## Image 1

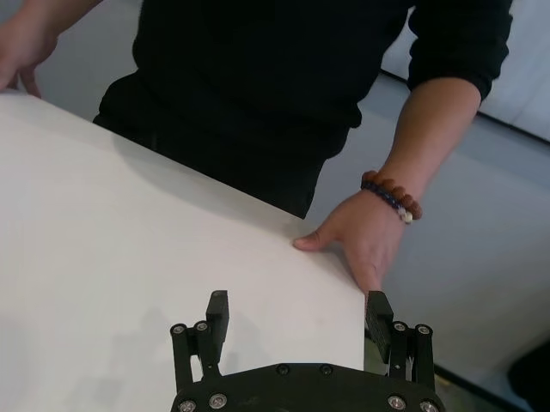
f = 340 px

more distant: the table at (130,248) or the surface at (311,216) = surface at (311,216)
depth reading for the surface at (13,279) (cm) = 23.5
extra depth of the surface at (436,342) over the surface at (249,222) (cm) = 99.2
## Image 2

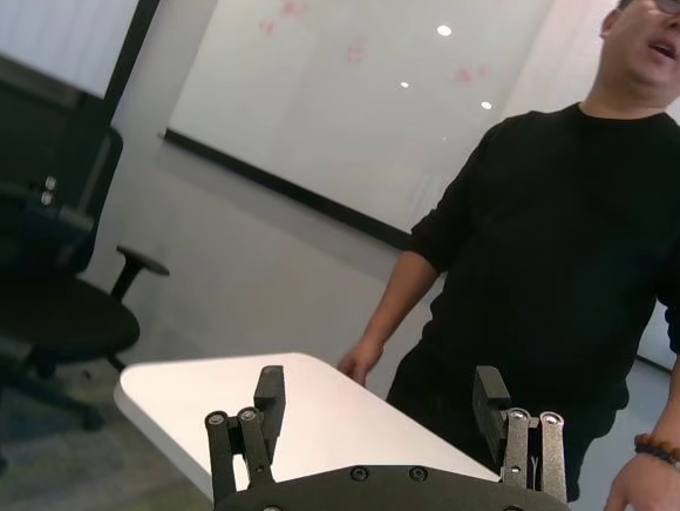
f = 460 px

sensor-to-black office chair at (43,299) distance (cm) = 135.2
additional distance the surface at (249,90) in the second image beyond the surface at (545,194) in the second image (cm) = 111.5
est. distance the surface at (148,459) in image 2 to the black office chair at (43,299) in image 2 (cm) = 63.9
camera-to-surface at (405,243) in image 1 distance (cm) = 129.6
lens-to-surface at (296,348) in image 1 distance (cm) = 27.3
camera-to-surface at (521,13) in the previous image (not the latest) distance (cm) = 92.7
